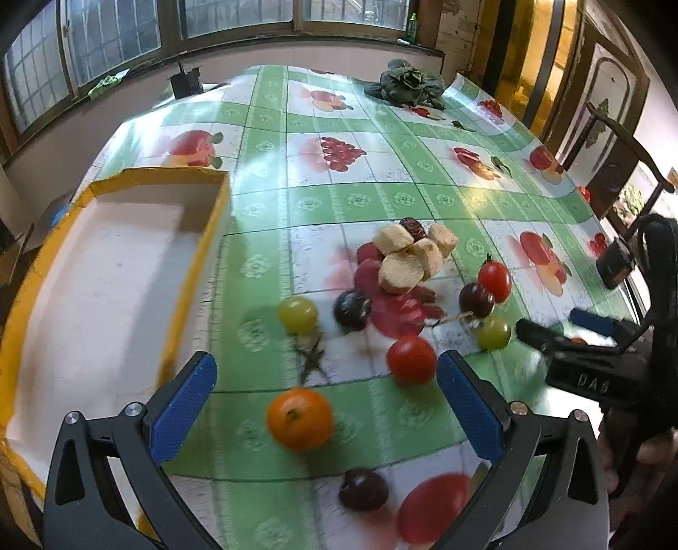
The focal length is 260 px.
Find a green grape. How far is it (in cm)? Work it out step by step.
Location: (297, 312)
Opposite edges: (278, 314), (317, 314)
Size in pixels = 317 - 278 = 39 px
Physical size ~ 2.5 cm
Distance = focal length * physical size / size in pixels = 260 * 2.5 / 39 = 16.7 cm
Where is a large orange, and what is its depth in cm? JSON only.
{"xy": [300, 421], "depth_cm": 11.2}
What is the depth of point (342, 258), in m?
0.21
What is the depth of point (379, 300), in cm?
18.8
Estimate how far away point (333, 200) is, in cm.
24.7
